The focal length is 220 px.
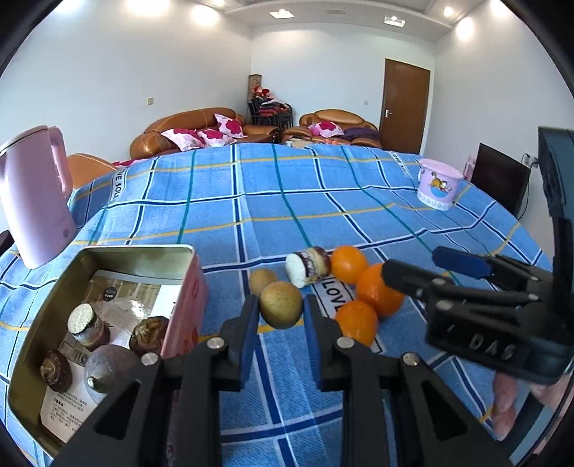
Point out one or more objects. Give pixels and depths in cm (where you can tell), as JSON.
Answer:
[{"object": "small jar", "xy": [88, 323]}, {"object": "open tin", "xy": [108, 252], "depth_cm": 17.5}, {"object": "wrapped snack", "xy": [309, 266], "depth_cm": 18.8}]

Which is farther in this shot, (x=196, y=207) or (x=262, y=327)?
(x=196, y=207)

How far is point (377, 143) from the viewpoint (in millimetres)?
2890

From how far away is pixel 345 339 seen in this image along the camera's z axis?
7.9cm

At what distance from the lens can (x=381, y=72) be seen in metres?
2.748

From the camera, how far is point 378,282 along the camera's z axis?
0.524ft

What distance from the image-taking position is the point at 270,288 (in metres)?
0.118

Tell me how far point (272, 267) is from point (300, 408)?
138 mm

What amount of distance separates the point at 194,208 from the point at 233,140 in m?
2.507

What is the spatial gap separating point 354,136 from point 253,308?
11.654ft

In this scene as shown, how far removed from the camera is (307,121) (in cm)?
334.0

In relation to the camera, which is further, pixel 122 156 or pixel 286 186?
pixel 122 156

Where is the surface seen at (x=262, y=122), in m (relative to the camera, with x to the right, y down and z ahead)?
(-0.316, -2.191, 3.467)

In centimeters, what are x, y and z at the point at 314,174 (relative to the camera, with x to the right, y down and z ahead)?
(6.4, -13.3, 39.2)

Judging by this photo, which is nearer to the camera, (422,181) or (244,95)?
(422,181)

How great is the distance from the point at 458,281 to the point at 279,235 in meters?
0.234

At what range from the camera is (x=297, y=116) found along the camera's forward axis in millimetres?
3715

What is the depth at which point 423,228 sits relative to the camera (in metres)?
0.274
